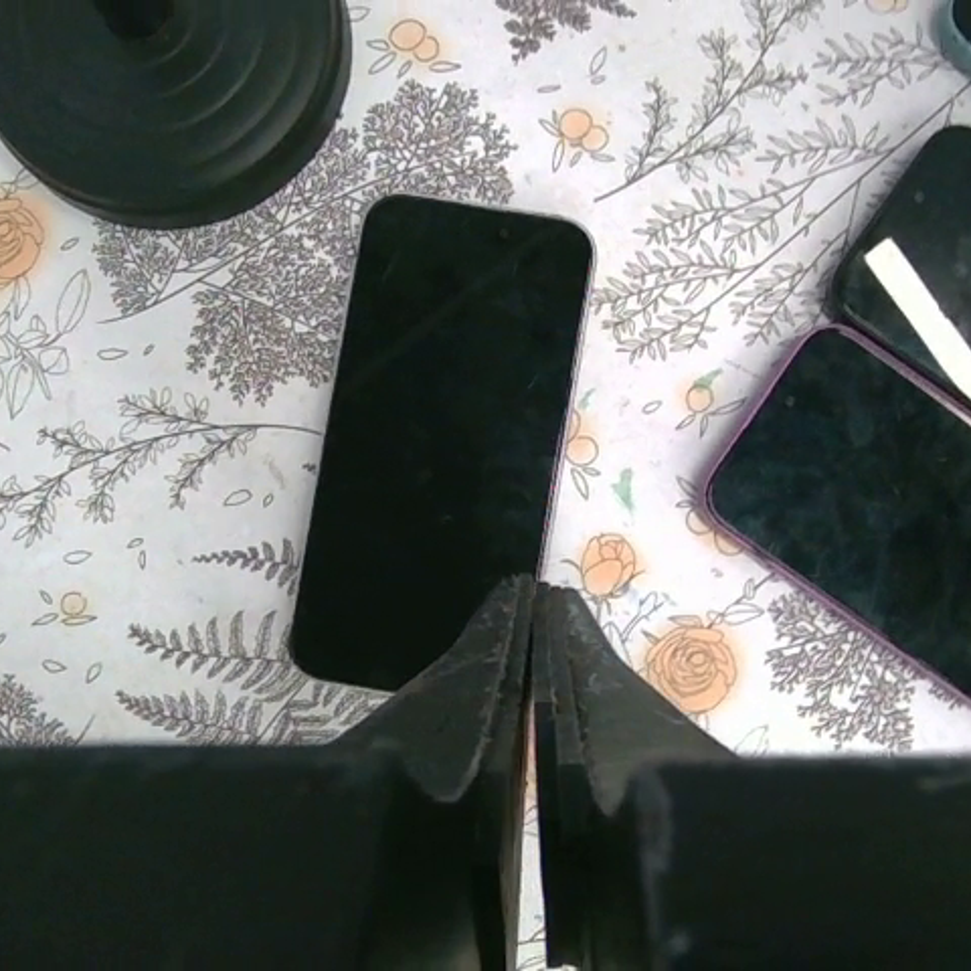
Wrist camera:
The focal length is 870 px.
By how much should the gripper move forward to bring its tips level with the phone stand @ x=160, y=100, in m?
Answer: 0.170m
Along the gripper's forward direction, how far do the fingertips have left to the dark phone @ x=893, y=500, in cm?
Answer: 8.1cm
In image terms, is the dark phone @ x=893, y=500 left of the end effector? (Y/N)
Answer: N
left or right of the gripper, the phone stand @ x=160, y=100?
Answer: left
